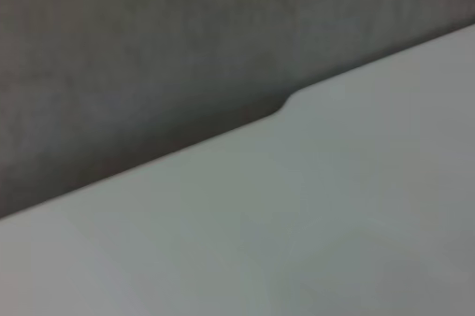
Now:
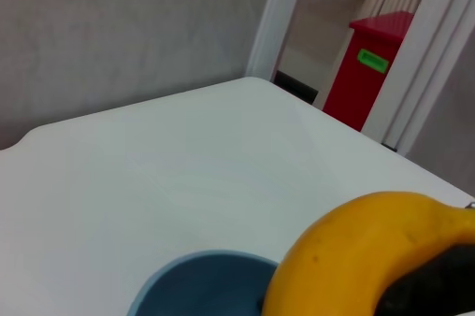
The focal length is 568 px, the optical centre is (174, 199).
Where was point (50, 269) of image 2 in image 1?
[339, 218]
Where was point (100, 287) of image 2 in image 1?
[396, 233]
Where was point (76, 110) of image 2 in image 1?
[329, 70]
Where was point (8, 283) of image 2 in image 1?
[302, 232]
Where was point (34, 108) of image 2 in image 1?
[290, 73]
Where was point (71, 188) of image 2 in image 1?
[342, 142]
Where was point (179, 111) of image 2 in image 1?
[442, 54]
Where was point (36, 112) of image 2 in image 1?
[293, 77]
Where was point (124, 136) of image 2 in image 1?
[386, 87]
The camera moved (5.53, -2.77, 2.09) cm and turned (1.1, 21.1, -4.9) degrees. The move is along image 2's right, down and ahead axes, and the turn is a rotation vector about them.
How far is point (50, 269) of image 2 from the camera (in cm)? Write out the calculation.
Same point in image 1: (339, 218)
Lens distortion: small
Without the rotation = (339, 218) rotated by (-1.1, -21.1, 4.9) degrees = (123, 233)
Parallax in x = 123 - 50 = 73 px
Pixels from centre = 123 - 174 = -51 px
Depth = (focal length * move right - pixels from centre * move ahead) / parallax = (568 * 5.53 - (-51) * 2.09) / 73 = (3141.04 - (-106.59)) / 73 = 3247.63 / 73 = 44.5 cm
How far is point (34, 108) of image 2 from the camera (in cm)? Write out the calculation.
Same point in image 1: (290, 73)
Lens distortion: small
Without the rotation = (290, 73) rotated by (-1.1, -21.1, 4.9) degrees = (88, 87)
Parallax in x = 88 - 34 = 54 px
Pixels from centre = 88 - 174 = -86 px
Depth = (focal length * move right - pixels from centre * move ahead) / parallax = (568 * 5.53 - (-86) * 2.09) / 54 = (3141.04 - (-179.74)) / 54 = 3320.78 / 54 = 61.5 cm
